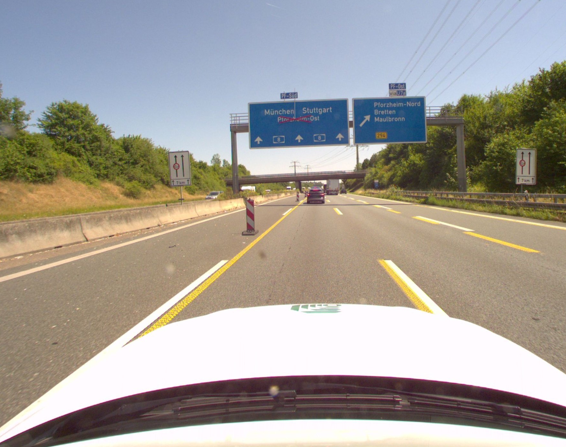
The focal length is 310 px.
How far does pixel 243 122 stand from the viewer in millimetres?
29683

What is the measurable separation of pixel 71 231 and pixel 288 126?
831 inches

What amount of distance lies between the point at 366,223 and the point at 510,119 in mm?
30646

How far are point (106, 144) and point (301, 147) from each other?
4371cm

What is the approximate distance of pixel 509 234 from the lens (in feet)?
30.8

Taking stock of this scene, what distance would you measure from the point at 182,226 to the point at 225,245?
572 cm

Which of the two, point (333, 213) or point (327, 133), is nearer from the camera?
point (333, 213)

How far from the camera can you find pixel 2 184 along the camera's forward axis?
36264 mm

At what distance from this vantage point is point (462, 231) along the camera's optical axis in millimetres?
10240

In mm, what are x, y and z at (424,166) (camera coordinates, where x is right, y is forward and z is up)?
(21557, 44609, 8445)

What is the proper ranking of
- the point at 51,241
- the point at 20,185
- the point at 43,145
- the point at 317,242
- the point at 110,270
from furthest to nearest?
the point at 43,145, the point at 20,185, the point at 51,241, the point at 317,242, the point at 110,270

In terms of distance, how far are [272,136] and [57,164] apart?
1310 inches

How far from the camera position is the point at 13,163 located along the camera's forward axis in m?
37.1

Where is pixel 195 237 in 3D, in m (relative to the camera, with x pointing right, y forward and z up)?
(-2.77, 10.60, -0.41)

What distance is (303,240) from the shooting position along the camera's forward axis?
921 cm

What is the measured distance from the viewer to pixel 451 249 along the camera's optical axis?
7262 millimetres

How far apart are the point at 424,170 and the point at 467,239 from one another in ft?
122

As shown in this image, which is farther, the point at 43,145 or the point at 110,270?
the point at 43,145

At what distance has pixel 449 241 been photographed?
845 cm

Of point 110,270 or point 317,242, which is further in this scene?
point 317,242

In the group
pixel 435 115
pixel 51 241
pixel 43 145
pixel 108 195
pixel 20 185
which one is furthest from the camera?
pixel 108 195

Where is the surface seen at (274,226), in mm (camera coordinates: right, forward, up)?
(-264, 13198, -84)

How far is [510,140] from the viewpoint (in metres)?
22.0
